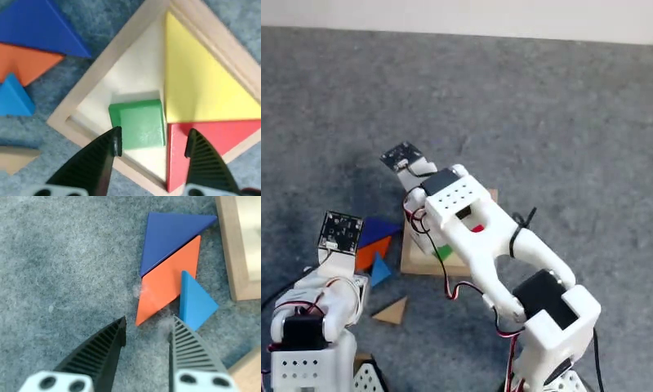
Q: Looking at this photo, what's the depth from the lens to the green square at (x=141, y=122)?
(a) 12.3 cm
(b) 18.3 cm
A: a
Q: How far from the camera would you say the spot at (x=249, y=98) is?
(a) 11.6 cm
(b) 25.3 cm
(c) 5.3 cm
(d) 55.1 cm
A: a
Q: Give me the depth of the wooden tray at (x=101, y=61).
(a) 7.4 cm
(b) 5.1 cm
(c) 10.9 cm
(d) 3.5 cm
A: c
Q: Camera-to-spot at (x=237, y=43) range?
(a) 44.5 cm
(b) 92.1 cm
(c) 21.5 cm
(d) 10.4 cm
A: d
